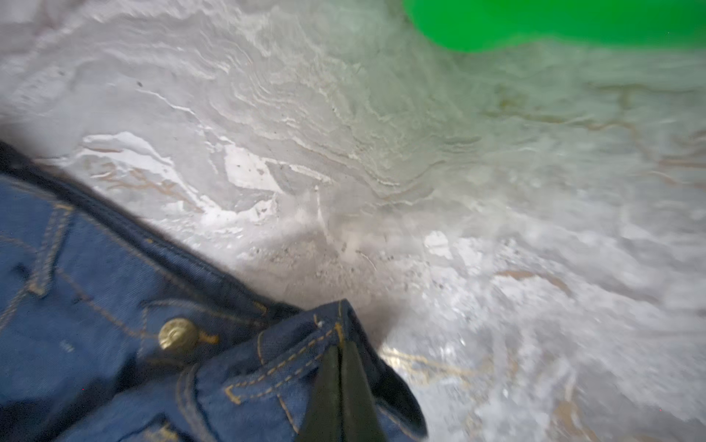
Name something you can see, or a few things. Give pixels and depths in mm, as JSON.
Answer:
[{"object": "brass button", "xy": [177, 334], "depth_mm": 137}]

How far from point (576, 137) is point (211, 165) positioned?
18.6 centimetres

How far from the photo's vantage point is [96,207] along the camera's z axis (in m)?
0.148

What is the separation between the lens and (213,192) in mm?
142

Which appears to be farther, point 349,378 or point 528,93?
point 528,93

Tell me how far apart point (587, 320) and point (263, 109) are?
0.200m

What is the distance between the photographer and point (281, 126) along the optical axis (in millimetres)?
132

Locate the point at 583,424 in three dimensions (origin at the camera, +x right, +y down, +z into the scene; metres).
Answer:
(0.138, 0.107, 0.137)

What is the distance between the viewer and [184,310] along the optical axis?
0.459 ft

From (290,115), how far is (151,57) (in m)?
0.083

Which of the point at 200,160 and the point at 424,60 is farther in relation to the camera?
the point at 200,160

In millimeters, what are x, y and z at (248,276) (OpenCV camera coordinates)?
(-51, 33, 147)

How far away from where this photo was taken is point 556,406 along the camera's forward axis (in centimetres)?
13.7

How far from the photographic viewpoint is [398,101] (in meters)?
0.124

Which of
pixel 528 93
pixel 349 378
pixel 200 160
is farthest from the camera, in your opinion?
pixel 200 160

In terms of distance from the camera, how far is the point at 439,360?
141 mm

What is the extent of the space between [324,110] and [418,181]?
0.060 metres

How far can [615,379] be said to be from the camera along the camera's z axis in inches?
5.18
